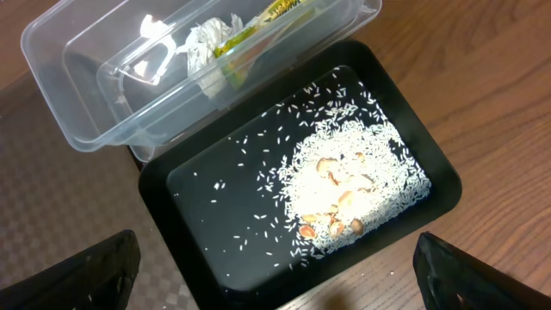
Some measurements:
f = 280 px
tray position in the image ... column 215, row 207
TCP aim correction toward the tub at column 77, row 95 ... Left 199 millimeters, up 9 millimeters.
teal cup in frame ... No.
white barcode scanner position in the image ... Not found.
